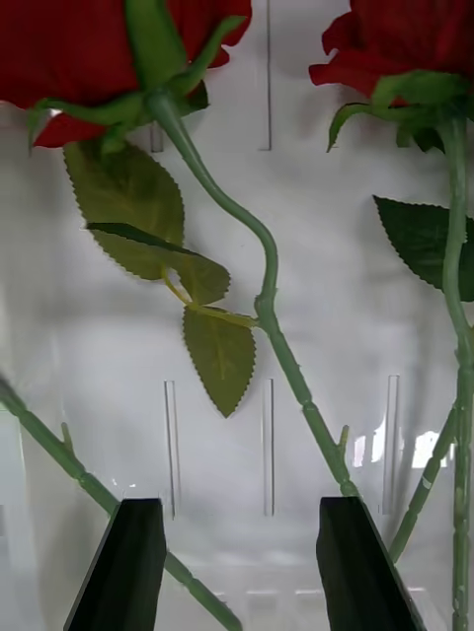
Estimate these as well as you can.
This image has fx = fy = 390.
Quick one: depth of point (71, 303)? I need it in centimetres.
18.2 centimeters
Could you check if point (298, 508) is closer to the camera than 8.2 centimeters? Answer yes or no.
no
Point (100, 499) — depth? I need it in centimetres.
19.8 centimeters
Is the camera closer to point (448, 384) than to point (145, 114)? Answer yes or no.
no
